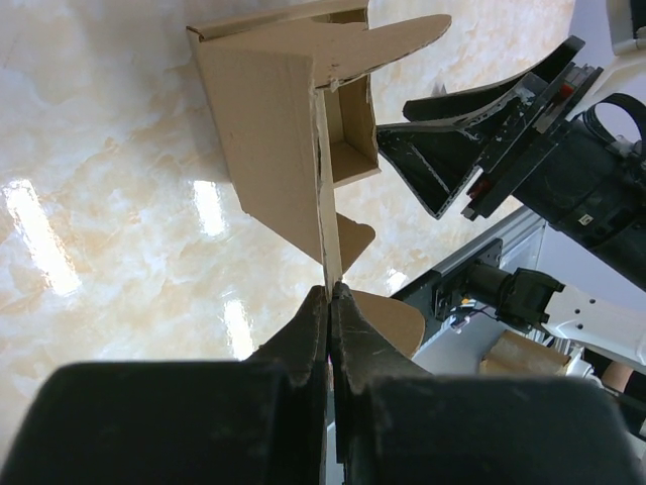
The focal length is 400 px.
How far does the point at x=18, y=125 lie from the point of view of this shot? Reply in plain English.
Its depth is about 210 millimeters.

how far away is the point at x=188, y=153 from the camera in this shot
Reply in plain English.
It's about 278 millimeters away.

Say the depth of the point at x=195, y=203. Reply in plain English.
The point at x=195, y=203 sits about 294 millimeters away.

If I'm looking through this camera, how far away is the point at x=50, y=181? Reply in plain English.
It's 228 millimeters away.

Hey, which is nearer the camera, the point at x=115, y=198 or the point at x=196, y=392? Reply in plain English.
It looks like the point at x=196, y=392 is nearer.

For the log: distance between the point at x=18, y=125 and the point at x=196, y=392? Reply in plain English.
~248 millimeters

